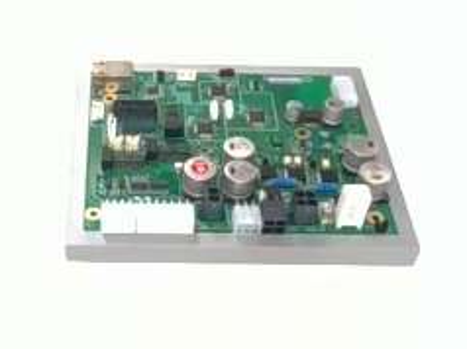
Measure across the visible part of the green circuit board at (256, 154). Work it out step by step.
True span ≈ 16.1 cm
Edges: (89, 146), (355, 159)
Apparent span = √((355 - 89)² + (159 - 146)²) = 266 px
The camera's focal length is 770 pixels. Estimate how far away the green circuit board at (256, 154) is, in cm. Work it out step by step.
Distance = focal length · true span / apparent span = 770 · 16.1 / 266 = 46.6 cm
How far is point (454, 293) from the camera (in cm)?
58.7
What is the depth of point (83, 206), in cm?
44.0
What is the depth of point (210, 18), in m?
0.820
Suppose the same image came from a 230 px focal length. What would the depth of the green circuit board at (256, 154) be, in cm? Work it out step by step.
Distance = focal length · true span / apparent span = 230 · 16.1 / 266 = 13.9 cm
